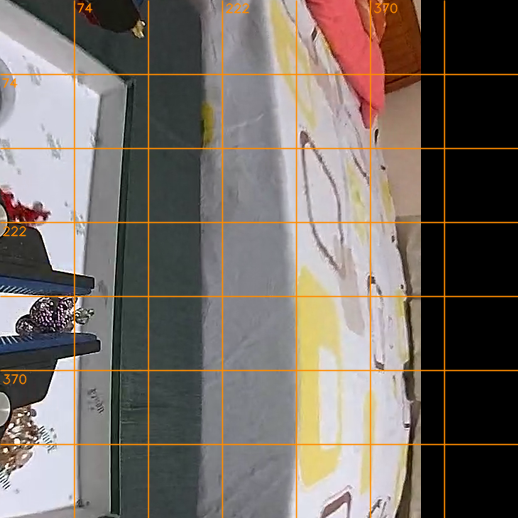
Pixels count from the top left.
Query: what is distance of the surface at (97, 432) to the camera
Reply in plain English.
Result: Roughly 25.8 centimetres from the viewpoint.
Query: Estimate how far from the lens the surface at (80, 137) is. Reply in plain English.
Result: 31.8 centimetres, roughly.
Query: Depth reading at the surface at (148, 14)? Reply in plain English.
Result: The camera is 46.9 centimetres from the surface at (148, 14).
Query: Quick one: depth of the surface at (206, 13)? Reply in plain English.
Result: The depth is 65.8 centimetres.
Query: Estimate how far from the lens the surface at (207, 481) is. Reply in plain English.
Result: The depth is 40.8 centimetres.
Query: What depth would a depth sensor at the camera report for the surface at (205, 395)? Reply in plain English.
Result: Approximately 44.1 centimetres.
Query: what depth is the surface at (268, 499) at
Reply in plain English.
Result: Roughly 38.7 centimetres.
